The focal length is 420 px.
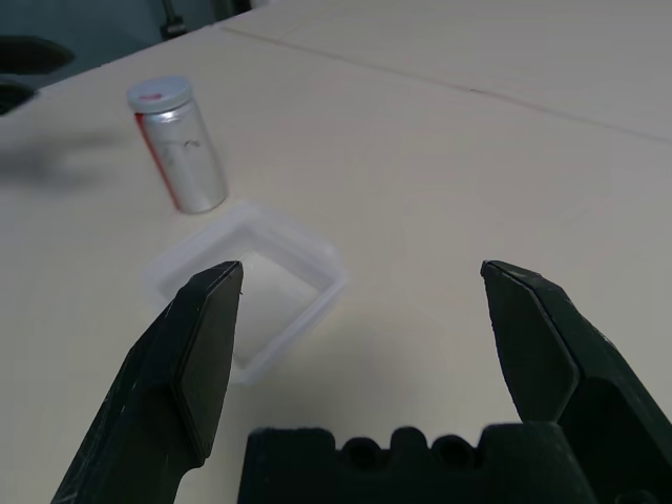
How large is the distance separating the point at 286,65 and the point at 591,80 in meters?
0.412

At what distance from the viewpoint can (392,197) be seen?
0.365m

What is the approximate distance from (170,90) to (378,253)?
8.27 inches

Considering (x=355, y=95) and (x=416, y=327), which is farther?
(x=355, y=95)

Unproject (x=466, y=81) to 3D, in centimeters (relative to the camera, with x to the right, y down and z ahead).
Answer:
(17.2, -21.3, 51.2)

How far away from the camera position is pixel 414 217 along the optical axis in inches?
13.53

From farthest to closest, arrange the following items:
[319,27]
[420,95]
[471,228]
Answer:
[319,27] > [420,95] > [471,228]

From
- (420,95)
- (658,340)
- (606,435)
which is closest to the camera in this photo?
(606,435)

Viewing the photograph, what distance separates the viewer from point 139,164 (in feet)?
1.505

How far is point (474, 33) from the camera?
62.7cm

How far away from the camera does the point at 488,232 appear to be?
321mm

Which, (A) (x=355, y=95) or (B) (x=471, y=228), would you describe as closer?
(B) (x=471, y=228)

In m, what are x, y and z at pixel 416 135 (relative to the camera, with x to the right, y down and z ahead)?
(0.092, -0.122, 0.436)

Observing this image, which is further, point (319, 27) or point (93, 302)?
point (319, 27)

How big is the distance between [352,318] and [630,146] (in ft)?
1.030

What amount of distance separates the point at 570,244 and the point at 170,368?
0.307 metres

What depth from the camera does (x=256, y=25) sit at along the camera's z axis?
801 millimetres

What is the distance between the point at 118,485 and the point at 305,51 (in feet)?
2.314

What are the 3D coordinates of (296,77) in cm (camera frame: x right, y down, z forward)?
(-4.6, -25.0, 58.9)

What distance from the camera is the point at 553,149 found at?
387 millimetres

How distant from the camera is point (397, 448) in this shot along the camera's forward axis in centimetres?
6.1

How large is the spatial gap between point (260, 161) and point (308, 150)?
0.168 feet

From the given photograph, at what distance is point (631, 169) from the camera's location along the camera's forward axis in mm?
351
